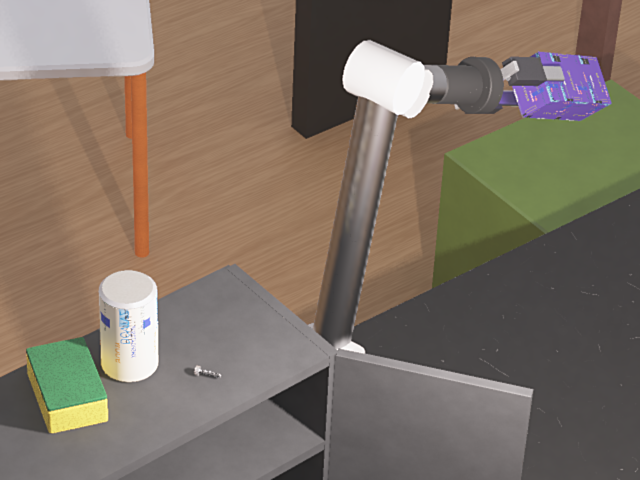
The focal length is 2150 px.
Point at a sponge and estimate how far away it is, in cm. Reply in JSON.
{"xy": [66, 385], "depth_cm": 244.3}
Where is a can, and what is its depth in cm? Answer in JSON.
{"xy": [128, 326], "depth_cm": 244.8}
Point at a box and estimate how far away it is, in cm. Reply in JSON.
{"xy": [566, 94], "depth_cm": 301.0}
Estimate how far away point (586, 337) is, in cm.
304.3
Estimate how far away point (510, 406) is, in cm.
253.5
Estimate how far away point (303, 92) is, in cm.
439.0
